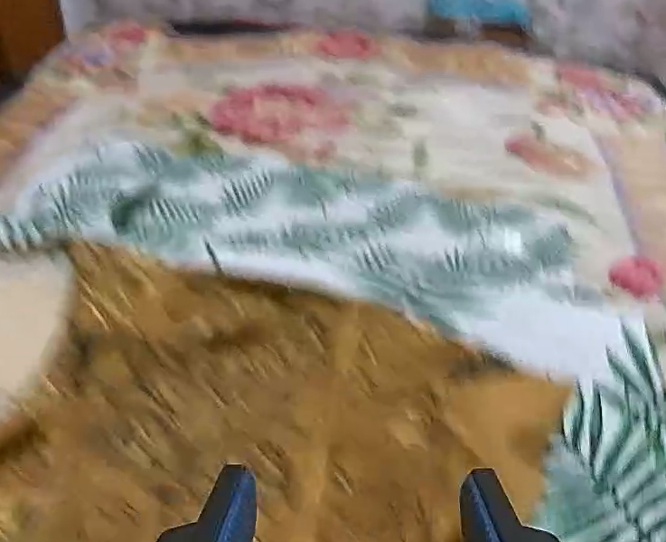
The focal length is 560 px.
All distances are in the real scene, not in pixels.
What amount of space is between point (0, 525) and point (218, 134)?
800 millimetres

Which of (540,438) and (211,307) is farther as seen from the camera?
(211,307)

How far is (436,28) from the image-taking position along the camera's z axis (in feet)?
5.166

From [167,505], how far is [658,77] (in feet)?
6.543

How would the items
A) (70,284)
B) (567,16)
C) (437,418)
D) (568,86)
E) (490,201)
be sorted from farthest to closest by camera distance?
(567,16) > (568,86) > (490,201) > (70,284) > (437,418)

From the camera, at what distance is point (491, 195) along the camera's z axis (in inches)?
29.34

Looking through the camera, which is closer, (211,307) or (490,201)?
(211,307)

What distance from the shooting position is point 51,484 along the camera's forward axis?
15.9 cm

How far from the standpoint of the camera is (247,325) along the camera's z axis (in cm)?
20.4

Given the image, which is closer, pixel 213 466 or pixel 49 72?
pixel 213 466

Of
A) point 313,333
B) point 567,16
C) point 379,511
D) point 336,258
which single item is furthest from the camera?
point 567,16

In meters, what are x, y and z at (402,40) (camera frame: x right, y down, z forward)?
(0.150, -0.520, 1.171)

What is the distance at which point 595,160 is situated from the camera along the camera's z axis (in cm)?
84.1

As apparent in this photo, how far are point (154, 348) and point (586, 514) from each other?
162 mm

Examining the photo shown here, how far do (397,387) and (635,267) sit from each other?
58.2 centimetres

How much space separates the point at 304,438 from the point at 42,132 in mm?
976

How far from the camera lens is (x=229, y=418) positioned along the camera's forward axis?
0.178 metres

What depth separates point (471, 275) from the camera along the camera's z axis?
605 millimetres

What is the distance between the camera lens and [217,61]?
1.145 meters

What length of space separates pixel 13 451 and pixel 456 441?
0.155 m

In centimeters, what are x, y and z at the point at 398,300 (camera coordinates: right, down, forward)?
(2.7, 1.2, 22.4)

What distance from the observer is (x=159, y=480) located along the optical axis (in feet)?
0.530

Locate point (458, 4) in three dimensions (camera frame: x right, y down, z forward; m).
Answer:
(0.381, -0.845, 1.584)
